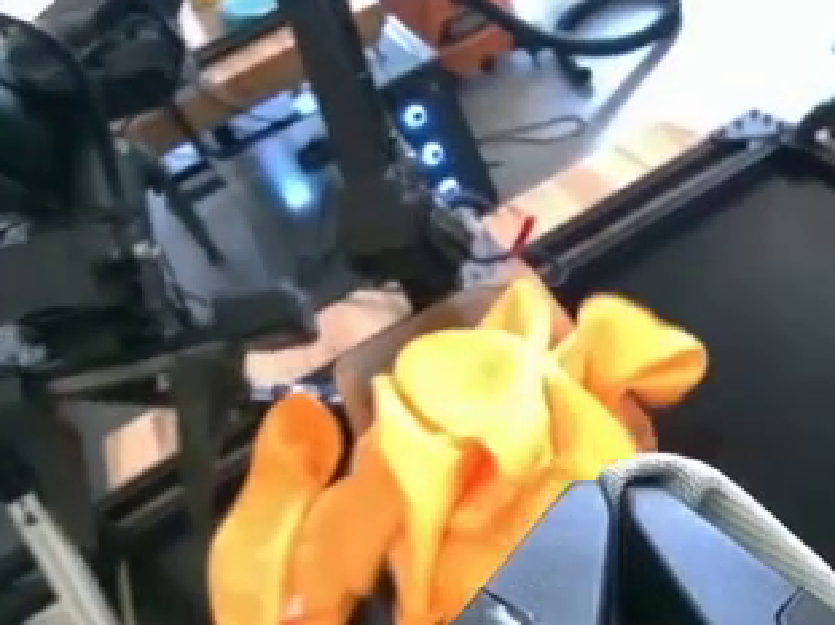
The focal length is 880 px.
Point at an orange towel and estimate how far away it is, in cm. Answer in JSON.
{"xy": [506, 422], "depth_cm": 57.2}
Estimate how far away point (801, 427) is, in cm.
63.1
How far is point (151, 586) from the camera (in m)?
0.732
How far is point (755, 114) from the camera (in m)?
0.898
